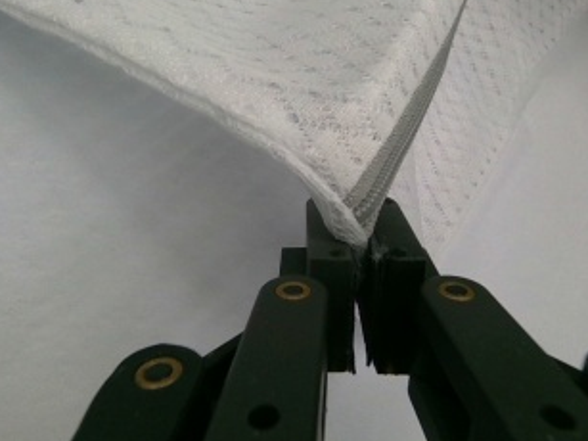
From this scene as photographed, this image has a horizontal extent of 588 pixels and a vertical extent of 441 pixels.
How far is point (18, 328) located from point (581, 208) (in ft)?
0.73

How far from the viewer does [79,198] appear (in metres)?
0.11

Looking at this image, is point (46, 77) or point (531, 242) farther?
point (531, 242)

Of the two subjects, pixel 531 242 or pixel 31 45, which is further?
pixel 531 242

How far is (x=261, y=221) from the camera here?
0.413 ft

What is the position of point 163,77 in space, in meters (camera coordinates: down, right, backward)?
(-0.032, -0.029, -0.094)

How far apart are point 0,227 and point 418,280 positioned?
0.10 meters

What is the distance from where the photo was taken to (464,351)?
0.187 feet

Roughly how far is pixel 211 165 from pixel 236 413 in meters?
0.09

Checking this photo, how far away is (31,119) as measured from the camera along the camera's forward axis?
0.359 feet

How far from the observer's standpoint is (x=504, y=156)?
0.586 ft

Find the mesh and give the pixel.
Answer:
(284, 77)

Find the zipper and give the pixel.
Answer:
(408, 125)

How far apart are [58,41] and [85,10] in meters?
0.02

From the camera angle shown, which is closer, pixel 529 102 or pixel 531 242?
pixel 531 242

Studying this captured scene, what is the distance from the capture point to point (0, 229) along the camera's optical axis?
10.1 cm

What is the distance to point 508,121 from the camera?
183 mm

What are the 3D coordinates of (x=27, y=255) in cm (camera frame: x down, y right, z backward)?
(0.9, -6.4, -10.2)

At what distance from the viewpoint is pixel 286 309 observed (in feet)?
0.23
